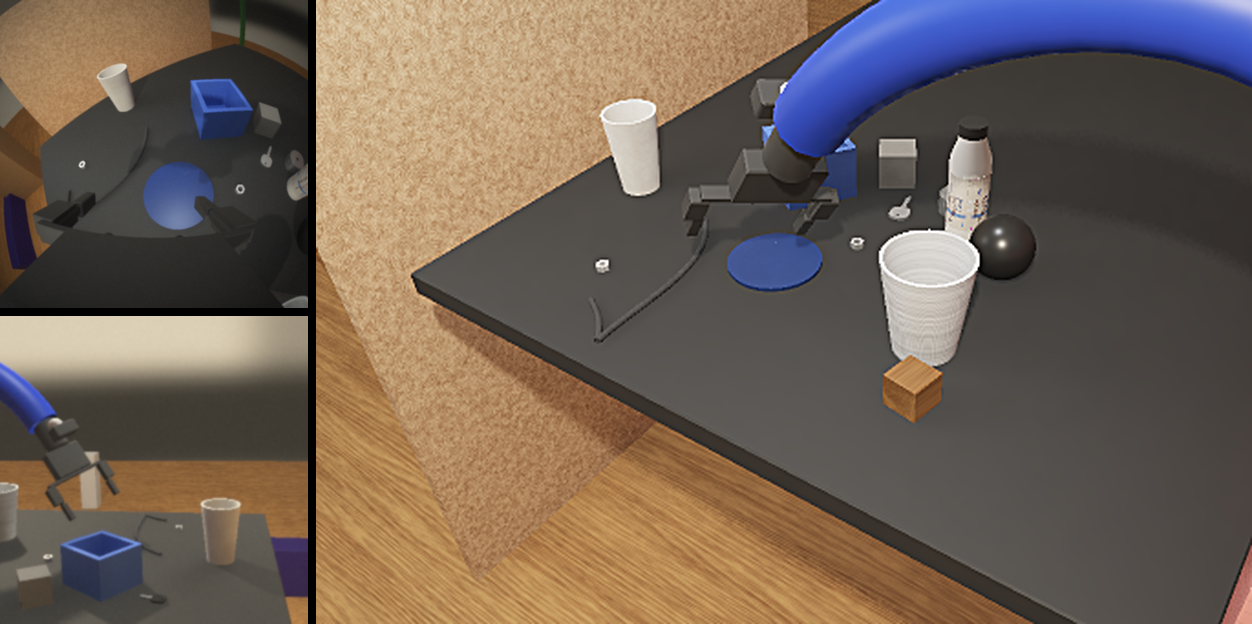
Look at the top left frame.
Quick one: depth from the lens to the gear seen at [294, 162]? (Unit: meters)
0.159 m
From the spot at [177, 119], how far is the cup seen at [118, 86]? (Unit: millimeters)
137 mm
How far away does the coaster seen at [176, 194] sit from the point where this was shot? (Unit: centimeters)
19.6 cm
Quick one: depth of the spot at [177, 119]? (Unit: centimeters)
27.7 cm
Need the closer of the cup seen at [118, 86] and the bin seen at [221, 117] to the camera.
the bin
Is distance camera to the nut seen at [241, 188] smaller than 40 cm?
yes
